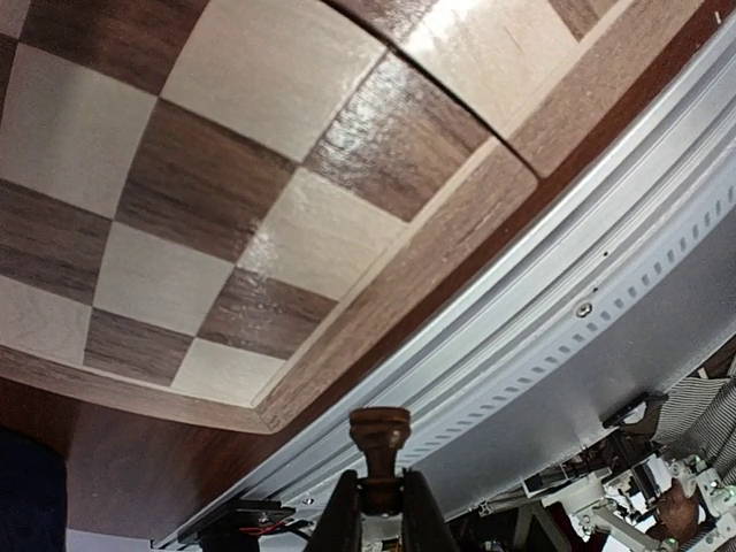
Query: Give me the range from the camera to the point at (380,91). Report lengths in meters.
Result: approximately 0.066 metres
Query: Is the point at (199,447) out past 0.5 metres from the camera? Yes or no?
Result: no
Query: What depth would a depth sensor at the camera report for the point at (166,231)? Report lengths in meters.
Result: approximately 0.075 metres
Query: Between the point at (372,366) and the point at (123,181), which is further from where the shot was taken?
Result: the point at (372,366)
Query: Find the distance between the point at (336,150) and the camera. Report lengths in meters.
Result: approximately 0.073 metres
